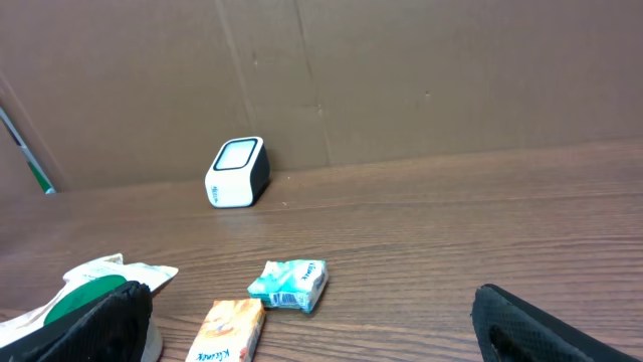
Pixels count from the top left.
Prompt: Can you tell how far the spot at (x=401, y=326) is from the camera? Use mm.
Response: 296 millimetres

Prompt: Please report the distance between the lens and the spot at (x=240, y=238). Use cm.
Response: 48.6 centimetres

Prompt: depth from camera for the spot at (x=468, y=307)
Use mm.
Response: 299 millimetres

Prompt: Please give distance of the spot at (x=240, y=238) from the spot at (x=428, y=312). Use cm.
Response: 28.7 centimetres

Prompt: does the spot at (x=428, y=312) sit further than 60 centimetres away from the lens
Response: no

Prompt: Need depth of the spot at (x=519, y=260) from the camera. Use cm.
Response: 33.7 centimetres

